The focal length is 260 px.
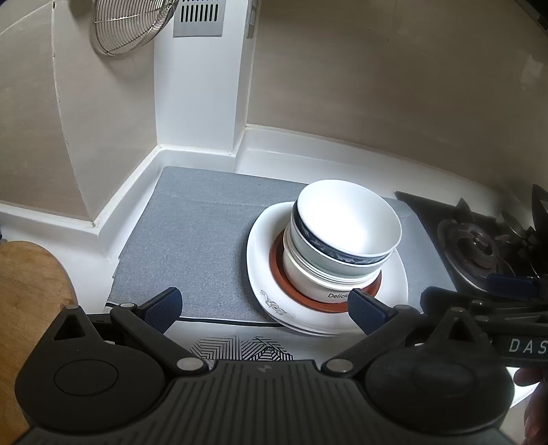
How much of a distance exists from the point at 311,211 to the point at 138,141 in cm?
29.9

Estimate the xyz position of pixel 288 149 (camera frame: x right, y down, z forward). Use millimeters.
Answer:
(53, -184, 575)

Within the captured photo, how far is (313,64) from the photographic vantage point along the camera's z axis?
1.465 feet

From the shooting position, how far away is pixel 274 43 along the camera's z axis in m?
0.421

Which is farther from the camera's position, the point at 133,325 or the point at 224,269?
the point at 224,269

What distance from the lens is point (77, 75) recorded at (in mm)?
175

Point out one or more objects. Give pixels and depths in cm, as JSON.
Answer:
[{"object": "white plate", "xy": [260, 253], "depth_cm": 30.7}]

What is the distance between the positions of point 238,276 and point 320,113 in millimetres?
408

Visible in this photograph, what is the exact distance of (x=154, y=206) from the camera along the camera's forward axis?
0.368 meters

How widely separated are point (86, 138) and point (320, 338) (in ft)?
1.181

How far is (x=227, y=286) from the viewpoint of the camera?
30.7 centimetres

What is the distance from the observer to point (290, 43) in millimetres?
418

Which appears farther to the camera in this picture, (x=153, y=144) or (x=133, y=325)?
(x=153, y=144)

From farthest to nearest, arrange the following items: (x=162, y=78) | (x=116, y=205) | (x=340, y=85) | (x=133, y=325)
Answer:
(x=340, y=85)
(x=162, y=78)
(x=116, y=205)
(x=133, y=325)

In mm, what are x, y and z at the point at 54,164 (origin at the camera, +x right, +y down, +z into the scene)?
(-247, -75, 213)

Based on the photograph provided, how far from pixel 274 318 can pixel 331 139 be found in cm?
45.5

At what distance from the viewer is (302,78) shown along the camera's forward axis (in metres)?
0.471

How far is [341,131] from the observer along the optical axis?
1.797 ft
